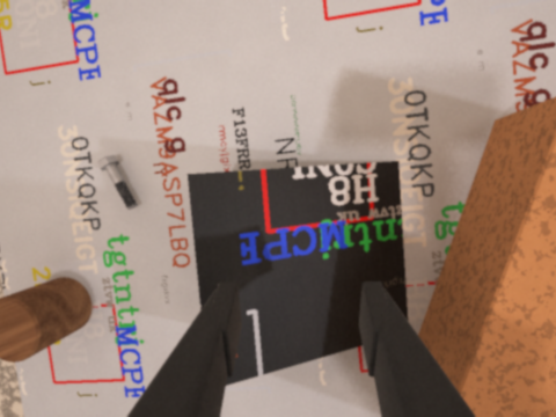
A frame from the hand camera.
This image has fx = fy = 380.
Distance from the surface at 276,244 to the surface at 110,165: 104 millimeters
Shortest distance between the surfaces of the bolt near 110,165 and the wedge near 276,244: 50 millimeters
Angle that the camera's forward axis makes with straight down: 11 degrees
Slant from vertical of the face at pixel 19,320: 90 degrees
